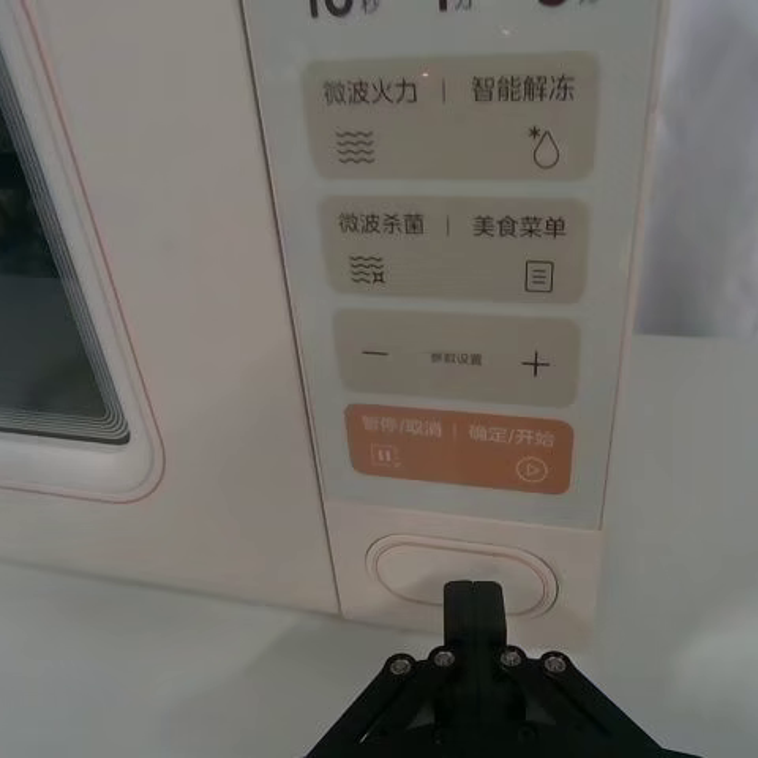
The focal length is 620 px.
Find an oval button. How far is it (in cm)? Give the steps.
Pixel: (412, 567)
Opposite edges: (367, 563), (555, 587)
Apparent span = sqrt((555 - 367)**2 + (587 - 563)**2) = 190 px
Actual span ~ 5.7 cm
Depth = focal length * actual span / apparent span = 620 * 5.7 / 190 = 18.6 cm
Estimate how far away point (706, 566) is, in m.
0.24
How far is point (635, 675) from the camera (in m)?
0.20
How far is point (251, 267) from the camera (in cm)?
14.9
